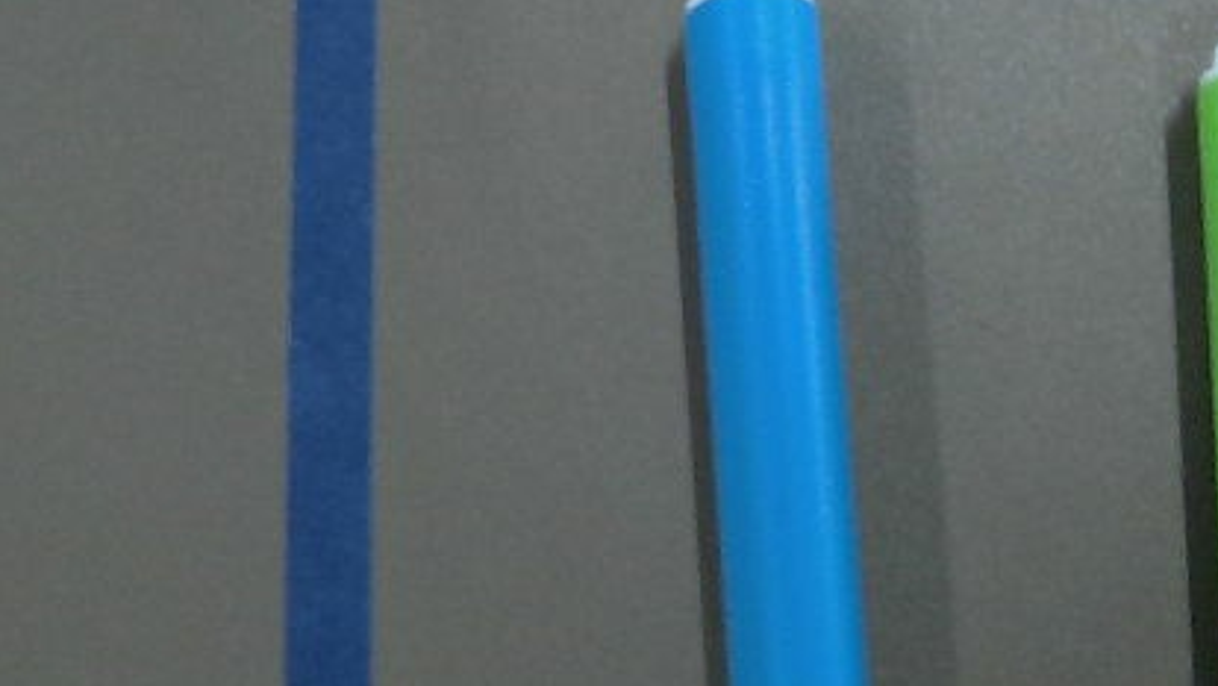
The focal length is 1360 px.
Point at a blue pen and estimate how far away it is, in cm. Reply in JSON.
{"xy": [751, 36], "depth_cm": 15.4}
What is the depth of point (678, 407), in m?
0.16
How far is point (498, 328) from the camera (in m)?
0.16
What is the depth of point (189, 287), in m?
0.17
